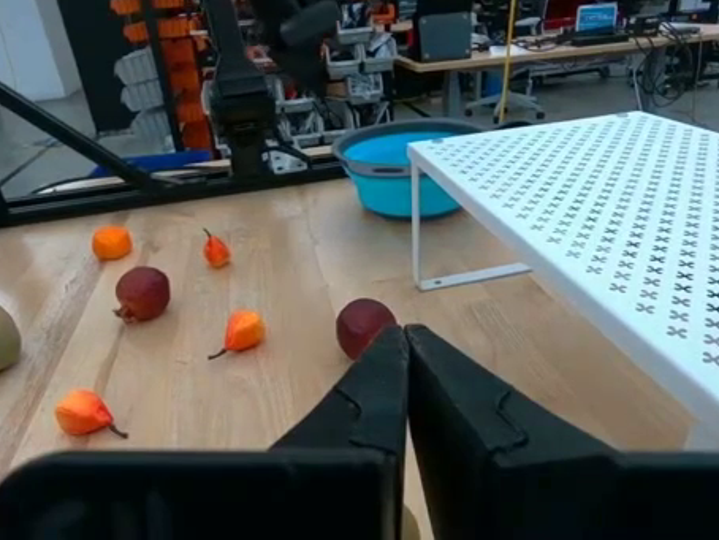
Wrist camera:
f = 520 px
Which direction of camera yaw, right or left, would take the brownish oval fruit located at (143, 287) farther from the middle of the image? Right
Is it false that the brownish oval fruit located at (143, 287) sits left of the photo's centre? No
